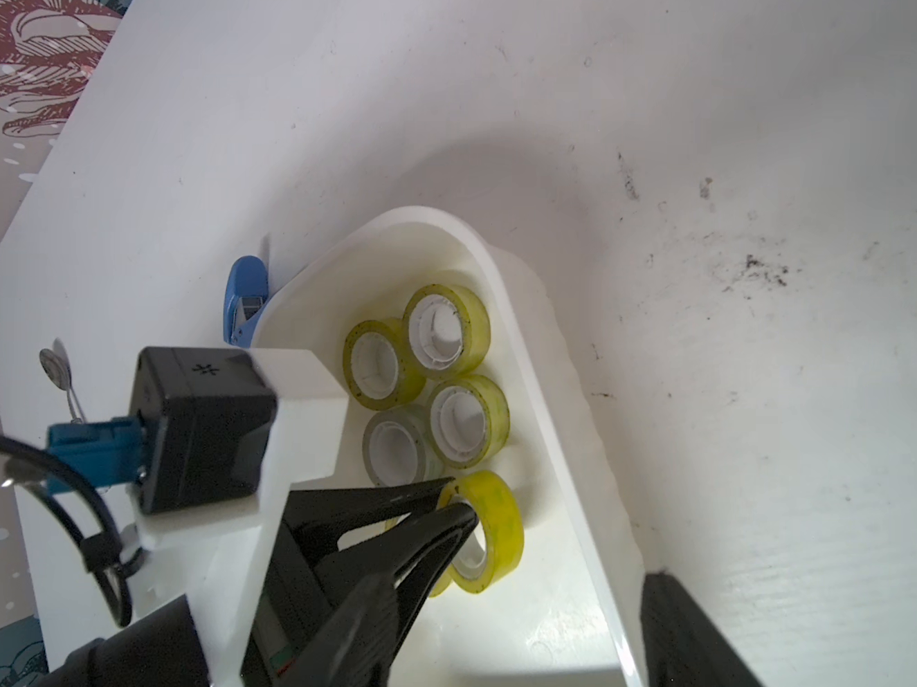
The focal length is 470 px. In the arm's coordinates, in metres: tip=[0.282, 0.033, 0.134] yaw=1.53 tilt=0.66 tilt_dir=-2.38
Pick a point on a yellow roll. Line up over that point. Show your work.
Yellow roll: pixel (385, 381)
Going straight down, the gripper lands at: (654, 451)
Gap right in the image ~ -0.151 m
Gap up in the image ~ 0.020 m
Image right, in the arm's axes = (cos(yaw), sin(yaw)) = (cos(1.53), sin(1.53)) = (0.041, 0.999)
Image up, in the arm's axes = (-sin(yaw), cos(yaw)) = (-0.999, 0.041)
Move = gap right * image right + gap up * image up = -0.151 * (0.041, 0.999) + 0.020 * (-0.999, 0.041) = (-0.026, -0.150) m
Target = tip + move = (0.282, 0.033) + (-0.026, -0.150) = (0.256, -0.117) m
Length of the move = sqrt((-0.026)**2 + (-0.150)**2) = 0.152 m
Lined up to begin with (within 0.02 m)? 0.152 >= 0.02, so no
